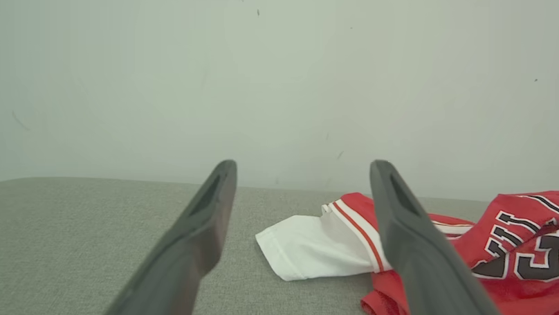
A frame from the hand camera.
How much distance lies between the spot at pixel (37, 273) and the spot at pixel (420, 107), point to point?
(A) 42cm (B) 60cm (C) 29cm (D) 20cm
B
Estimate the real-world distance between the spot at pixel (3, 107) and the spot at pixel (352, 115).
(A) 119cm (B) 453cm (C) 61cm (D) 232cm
C
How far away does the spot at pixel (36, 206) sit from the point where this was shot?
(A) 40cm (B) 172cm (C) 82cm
A
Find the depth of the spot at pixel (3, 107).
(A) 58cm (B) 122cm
A
